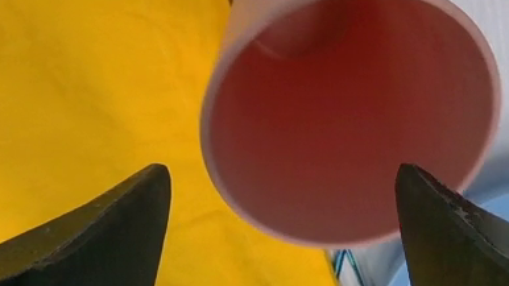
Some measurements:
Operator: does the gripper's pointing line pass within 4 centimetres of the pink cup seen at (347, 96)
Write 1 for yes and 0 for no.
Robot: 0
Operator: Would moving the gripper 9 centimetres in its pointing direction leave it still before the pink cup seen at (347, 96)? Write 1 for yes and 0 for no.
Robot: 0
